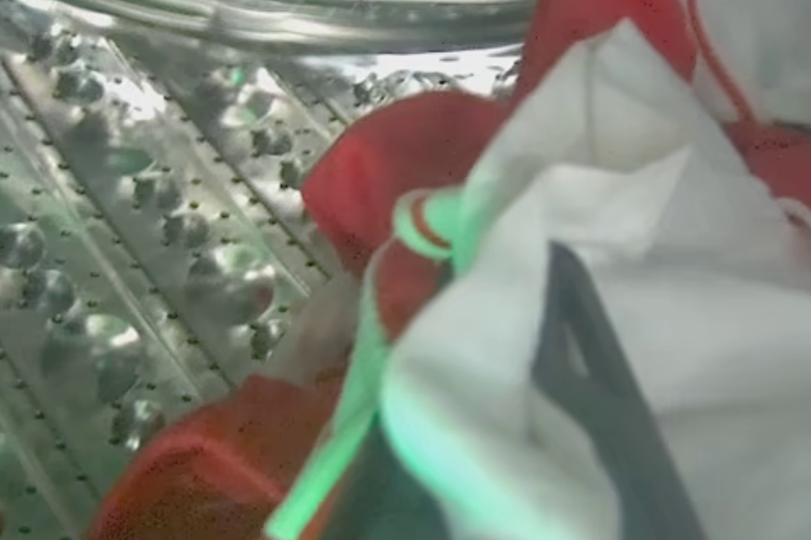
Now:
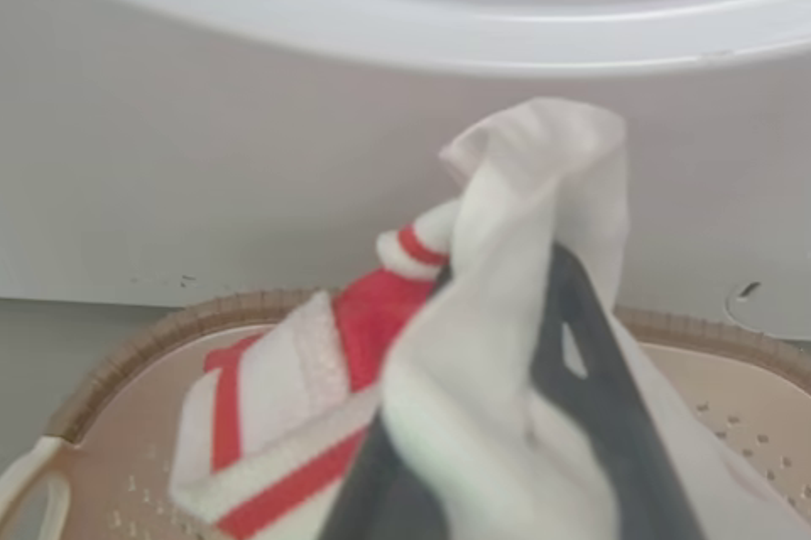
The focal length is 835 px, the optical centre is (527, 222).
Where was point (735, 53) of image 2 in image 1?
out of view
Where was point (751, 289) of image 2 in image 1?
out of view
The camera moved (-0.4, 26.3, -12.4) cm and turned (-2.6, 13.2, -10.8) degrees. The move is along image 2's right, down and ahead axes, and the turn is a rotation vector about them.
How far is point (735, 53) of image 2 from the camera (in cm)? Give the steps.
Same point in image 1: out of view, so can't triangulate
Depth ≈ 25.9 cm
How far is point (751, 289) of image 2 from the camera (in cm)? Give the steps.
Same point in image 1: out of view, so can't triangulate
Depth ≈ 39.7 cm
